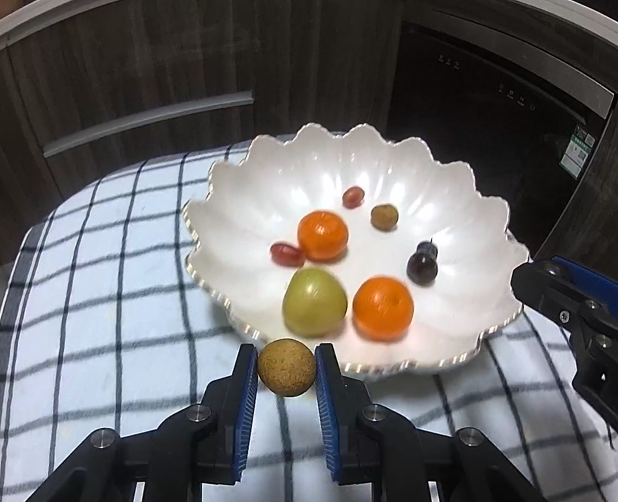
Query: The white scalloped bowl seen at (x=470, y=230) or the small round tan fruit seen at (x=286, y=366): which one is farther away from the camera?
Result: the white scalloped bowl
Query: Point (x=242, y=35) or point (x=259, y=256): which one is farther away from the camera?
Result: point (x=242, y=35)
Query: Point (x=346, y=96) or point (x=175, y=157): which one is farther away from the camera?
Result: point (x=346, y=96)
Query: Point (x=32, y=148) or point (x=30, y=331): which one is farther away from the camera?
Result: point (x=32, y=148)
Query: Need depth of point (x=359, y=276) from the camera.
Result: 27.7 centimeters
